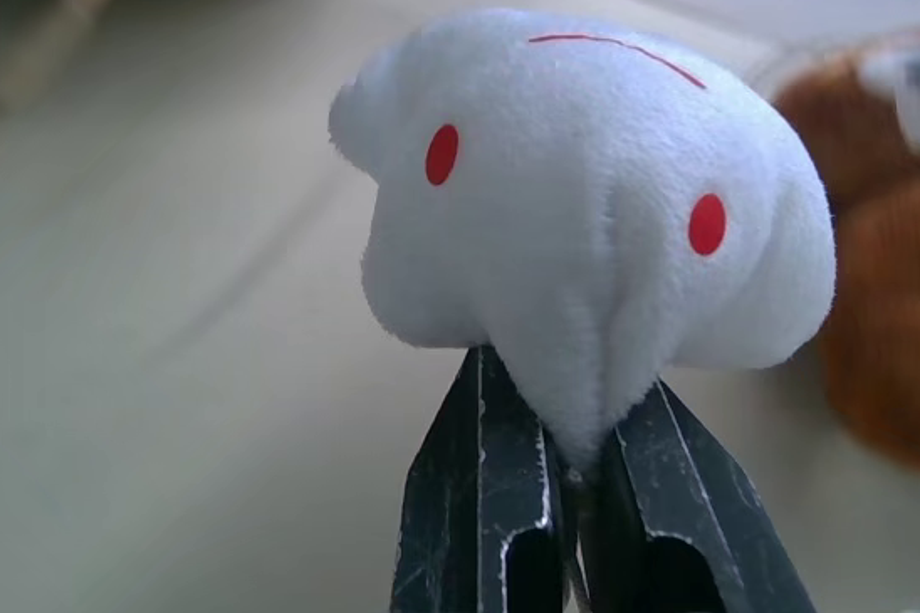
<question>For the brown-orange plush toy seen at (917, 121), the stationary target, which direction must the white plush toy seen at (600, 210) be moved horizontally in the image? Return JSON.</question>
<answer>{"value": "right"}</answer>
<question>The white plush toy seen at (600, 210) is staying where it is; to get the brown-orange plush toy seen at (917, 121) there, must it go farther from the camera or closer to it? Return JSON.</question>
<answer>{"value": "closer"}</answer>
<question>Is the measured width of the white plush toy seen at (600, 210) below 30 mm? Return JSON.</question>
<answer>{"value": false}</answer>
